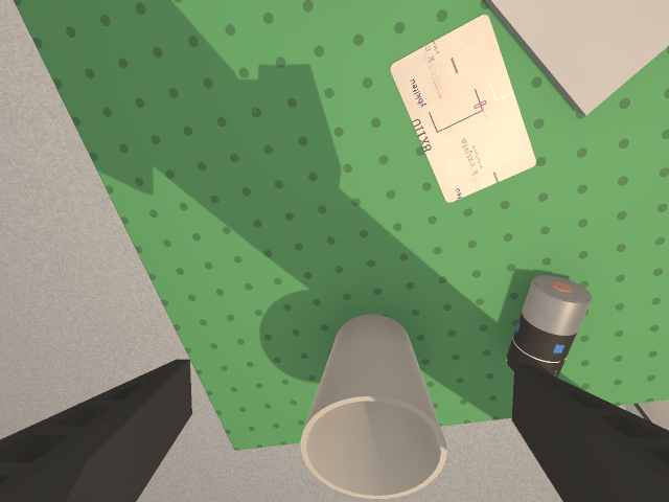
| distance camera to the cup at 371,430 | 27 cm |
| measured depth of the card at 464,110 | 23 cm |
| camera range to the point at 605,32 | 20 cm |
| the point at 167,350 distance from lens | 144 cm |
